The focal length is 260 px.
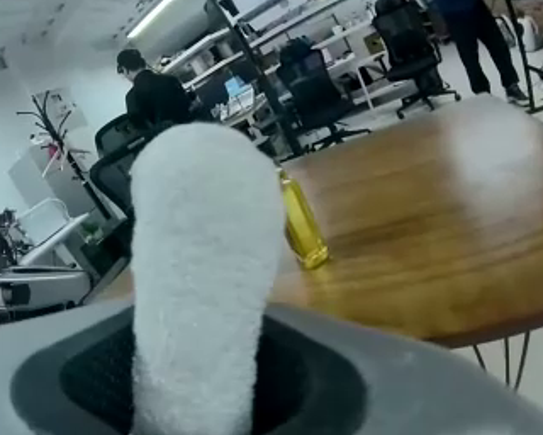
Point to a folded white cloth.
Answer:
(192, 289)

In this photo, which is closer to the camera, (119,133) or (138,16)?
(119,133)

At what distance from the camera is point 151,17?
2.45m

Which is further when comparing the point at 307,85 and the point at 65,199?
the point at 307,85

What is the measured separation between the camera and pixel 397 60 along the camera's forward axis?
2426mm

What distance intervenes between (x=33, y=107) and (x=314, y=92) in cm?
313.6

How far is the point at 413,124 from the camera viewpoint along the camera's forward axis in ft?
2.08

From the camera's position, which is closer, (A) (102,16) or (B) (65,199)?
(B) (65,199)

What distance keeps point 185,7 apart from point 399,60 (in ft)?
10.55

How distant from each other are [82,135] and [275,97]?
2.26 m

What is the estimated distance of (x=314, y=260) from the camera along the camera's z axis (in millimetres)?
397

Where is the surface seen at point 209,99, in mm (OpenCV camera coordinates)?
(-786, -1589, 3147)

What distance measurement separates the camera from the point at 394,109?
2.77 meters

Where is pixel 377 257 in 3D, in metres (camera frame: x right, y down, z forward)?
(0.149, 0.057, 0.372)

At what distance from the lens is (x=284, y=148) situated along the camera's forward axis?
3294 millimetres

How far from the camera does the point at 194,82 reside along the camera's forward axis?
3.30 m

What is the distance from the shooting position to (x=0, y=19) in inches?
43.00

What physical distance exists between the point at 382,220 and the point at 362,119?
293.4 cm
